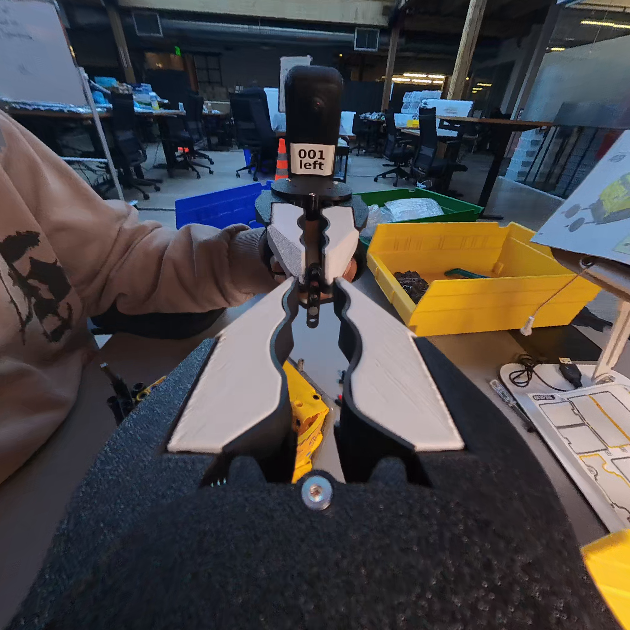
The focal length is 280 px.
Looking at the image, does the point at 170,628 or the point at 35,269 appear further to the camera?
the point at 35,269

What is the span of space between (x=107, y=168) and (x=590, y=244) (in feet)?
14.781

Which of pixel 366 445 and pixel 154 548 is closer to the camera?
pixel 154 548

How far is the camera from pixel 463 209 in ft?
2.172

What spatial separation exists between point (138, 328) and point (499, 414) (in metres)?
0.436

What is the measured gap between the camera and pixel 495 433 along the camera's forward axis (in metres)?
0.066

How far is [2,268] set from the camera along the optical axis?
0.265 metres

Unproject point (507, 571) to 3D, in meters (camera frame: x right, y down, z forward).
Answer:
(0.029, 0.038, 0.043)

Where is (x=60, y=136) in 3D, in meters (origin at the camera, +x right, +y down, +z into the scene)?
(-2.567, -1.820, 2.895)

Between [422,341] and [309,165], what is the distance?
22.7cm

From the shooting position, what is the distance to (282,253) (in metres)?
0.179

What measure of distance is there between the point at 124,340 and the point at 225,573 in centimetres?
42.4

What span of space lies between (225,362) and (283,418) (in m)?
0.026

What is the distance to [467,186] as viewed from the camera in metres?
4.265

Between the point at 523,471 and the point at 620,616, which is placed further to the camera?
the point at 620,616

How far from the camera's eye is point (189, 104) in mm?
4057

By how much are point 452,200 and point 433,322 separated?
45.0cm

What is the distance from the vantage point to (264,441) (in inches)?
2.73

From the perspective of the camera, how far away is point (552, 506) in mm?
54

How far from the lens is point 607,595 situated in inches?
6.40

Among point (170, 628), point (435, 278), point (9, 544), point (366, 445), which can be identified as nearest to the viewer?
point (170, 628)

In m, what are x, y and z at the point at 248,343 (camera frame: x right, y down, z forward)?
(-0.021, 0.009, 0.092)

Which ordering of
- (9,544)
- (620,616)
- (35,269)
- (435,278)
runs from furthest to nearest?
1. (435,278)
2. (35,269)
3. (9,544)
4. (620,616)
